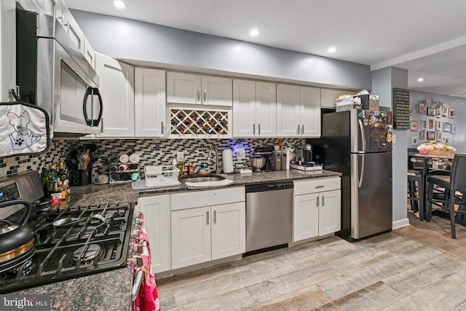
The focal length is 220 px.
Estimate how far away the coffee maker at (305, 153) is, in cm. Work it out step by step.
Endpoints: (305, 144), (305, 163)
Real size ≈ 28.9 cm
Apparent size = 163 - 144 = 19 px
Distance from the camera = focal length × real size / apparent size = 220 × 28.9 / 19 = 334.6 cm
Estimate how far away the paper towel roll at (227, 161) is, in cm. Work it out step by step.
Endpoints: (227, 148), (228, 173)
Real size ≈ 31.8 cm
Apparent size = √((228 - 227)² + (173 - 148)²) = 25 px
Distance from the camera = focal length × real size / apparent size = 220 × 31.8 / 25 = 279.8 cm
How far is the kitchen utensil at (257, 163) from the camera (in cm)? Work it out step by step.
Endpoints: (249, 161), (266, 161)
Real size ≈ 22.4 cm
Apparent size = 266 - 249 = 17 px
Distance from the camera = focal length × real size / apparent size = 220 × 22.4 / 17 = 289.9 cm
